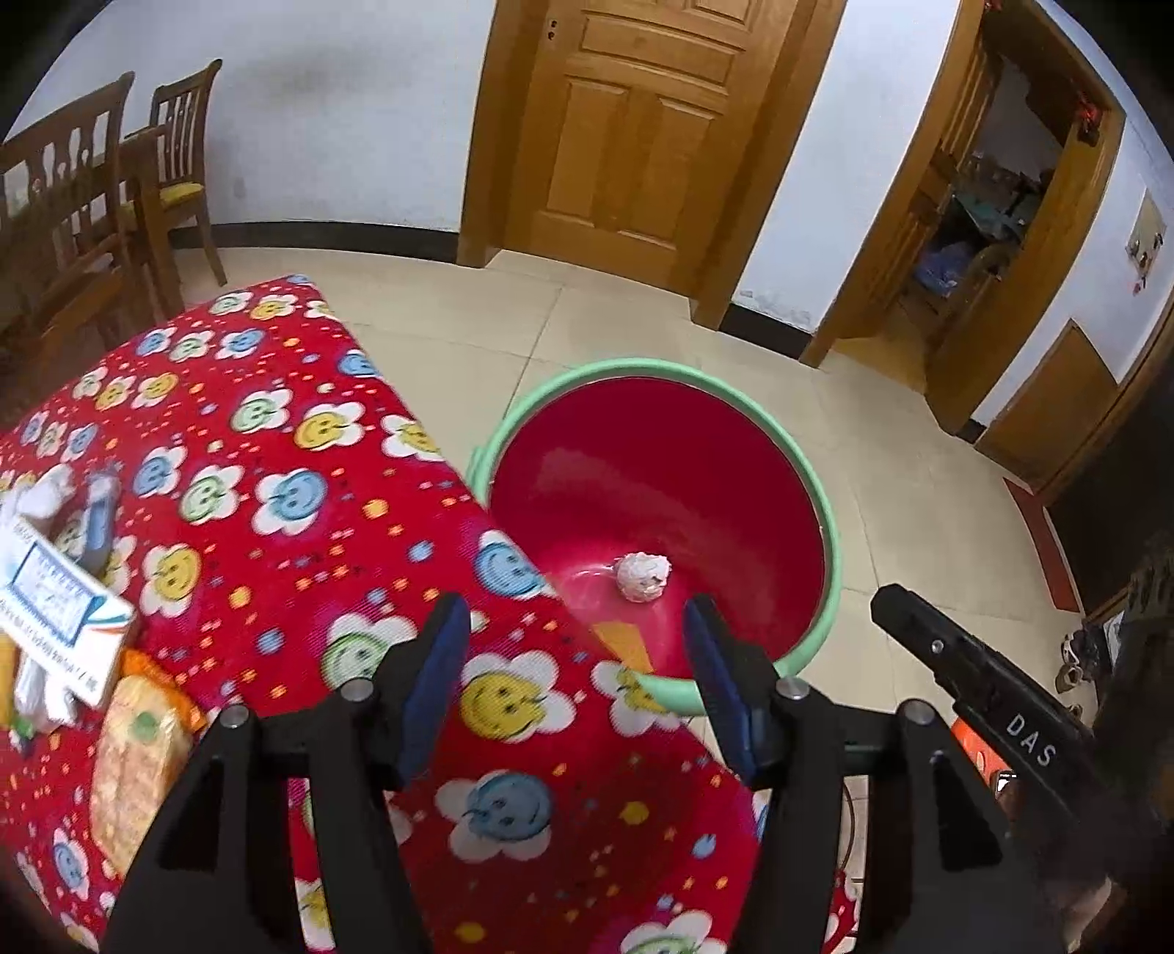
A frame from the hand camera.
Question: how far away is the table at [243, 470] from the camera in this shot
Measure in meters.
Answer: 0.178 m or so.

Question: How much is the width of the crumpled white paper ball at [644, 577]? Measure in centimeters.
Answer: Around 5.8 cm across.

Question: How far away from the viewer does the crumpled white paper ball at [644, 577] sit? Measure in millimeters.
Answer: Depth: 442 mm.

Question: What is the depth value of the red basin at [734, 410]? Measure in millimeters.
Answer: 330 mm.

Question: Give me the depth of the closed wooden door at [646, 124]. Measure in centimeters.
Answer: Depth: 115.6 cm.

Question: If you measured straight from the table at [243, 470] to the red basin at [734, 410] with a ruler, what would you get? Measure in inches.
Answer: That's roughly 12.8 in.

